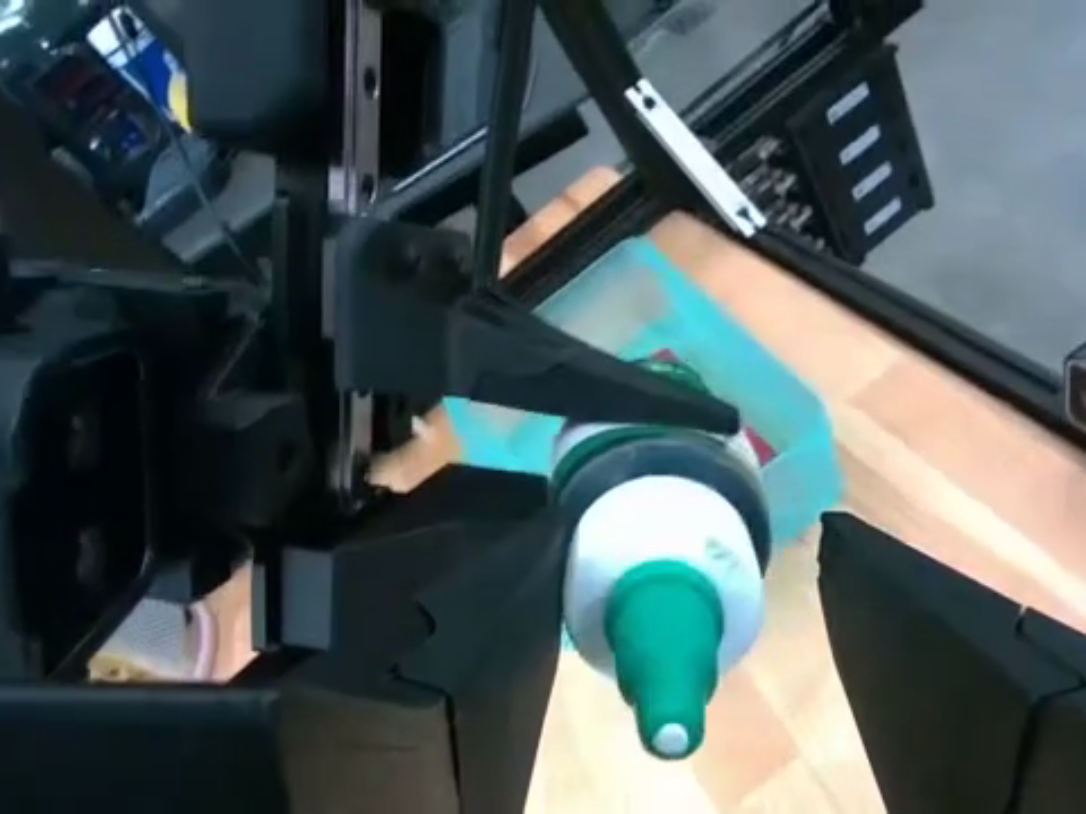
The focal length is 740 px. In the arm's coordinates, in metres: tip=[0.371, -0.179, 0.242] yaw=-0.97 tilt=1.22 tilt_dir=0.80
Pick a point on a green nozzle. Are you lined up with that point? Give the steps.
Green nozzle: pixel (664, 645)
Where the gripper would land, going straight down: (689, 542)
Error right in the picture: about 0.002 m
Error up in the picture: about -0.024 m
Picture right, in the arm's axes = (cos(yaw), sin(yaw)) = (cos(-0.97), sin(-0.97)) = (0.565, -0.825)
Picture up, in the arm's axes = (-sin(yaw), cos(yaw)) = (0.825, 0.565)
Move = error right * picture right + error up * picture up = 0.002 * (0.565, -0.825) + (-0.024) * (0.825, 0.565) = (-0.019, -0.015) m
Target = tip + move = (0.371, -0.179) + (-0.019, -0.015) = (0.352, -0.194) m
Distance to move = sqrt((-0.019)^2 + (-0.015)^2) = 0.024 m
Lined up (within 0.02 m)? 0.024 >= 0.02, so no
